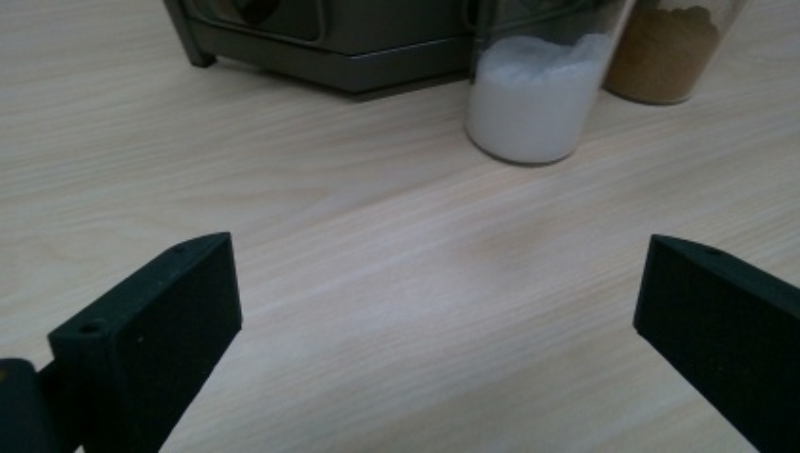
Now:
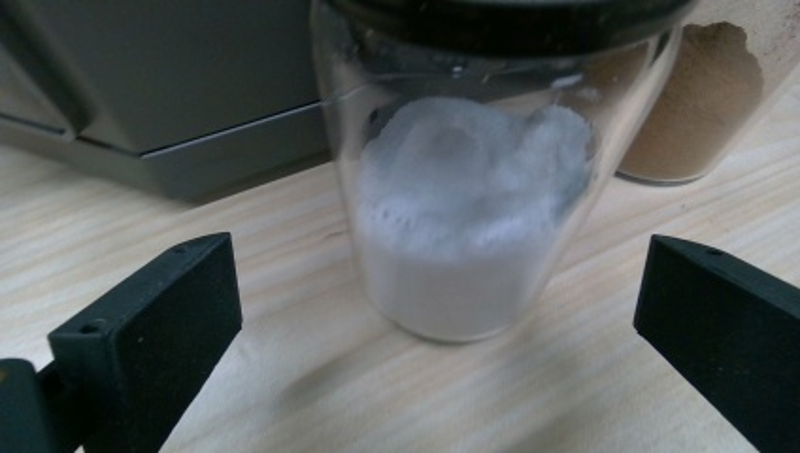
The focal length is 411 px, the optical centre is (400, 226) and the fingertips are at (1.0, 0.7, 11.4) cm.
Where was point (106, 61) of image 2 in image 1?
out of view
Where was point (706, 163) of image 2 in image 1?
[684, 88]
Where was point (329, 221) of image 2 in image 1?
[445, 112]
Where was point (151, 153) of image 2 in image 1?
[356, 56]
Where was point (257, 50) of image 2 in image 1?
out of view
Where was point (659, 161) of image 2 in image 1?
[651, 86]
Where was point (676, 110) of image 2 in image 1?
[661, 50]
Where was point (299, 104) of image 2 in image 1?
[441, 36]
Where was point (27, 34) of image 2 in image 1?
out of view
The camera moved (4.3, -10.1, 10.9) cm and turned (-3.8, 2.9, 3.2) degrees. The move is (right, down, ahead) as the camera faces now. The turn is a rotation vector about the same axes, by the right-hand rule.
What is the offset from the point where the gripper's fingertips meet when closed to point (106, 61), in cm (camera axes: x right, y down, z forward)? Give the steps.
Same point in image 1: out of view, so can't triangulate
Depth ≈ 12.9 cm
Right of the camera = (x - centre x) · depth / focal length = (106 - 400) · 12.9 / 411 = -9.2 cm
Down from the camera = (y - centre y) · depth / focal length = (61 - 226) · 12.9 / 411 = -5.2 cm
Offset = (right, down, depth) - fingertips = (-9.2, -5.2, 12.9) - (1.0, 0.7, 11.4) = (-10.2, -5.9, 1.5) cm
Between the fingers? no
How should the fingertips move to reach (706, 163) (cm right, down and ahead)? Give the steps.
Same point in image 1: (684, 88)
Lens distortion: small
Without the rotation = (684, 88) rotated by (3.8, -2.9, -3.2) degrees = (652, 47)
Disparity in y = 47 - 163 = -116 px
Pixels from centre = 47 - 226 = -179 px
Depth = (focal length · move down - pixels from centre · move ahead) / disparity = (411 · (-10.1) - (-179) · 10.9) / (-116) = (-4151.1 - (-1951.1)) / (-116) = -2200 / (-116) = 19.0 cm
Right of the camera ≈ 14.3 cm
Down from the camera ≈ -3.0 cm
Offset = (right, down, depth) - fingertips = (14.3, -3.0, 19.0) - (1.0, 0.7, 11.4) = (13.3, -3.7, 7.6) cm
Between the fingers? no
